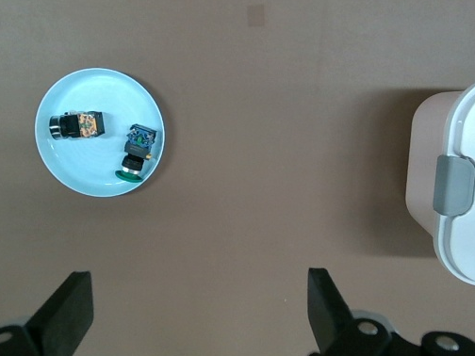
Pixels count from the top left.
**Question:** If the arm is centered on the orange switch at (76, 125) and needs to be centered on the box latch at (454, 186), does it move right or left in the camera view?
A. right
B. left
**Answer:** A. right

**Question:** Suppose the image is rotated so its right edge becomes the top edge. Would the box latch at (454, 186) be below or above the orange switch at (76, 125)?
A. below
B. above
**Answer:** B. above

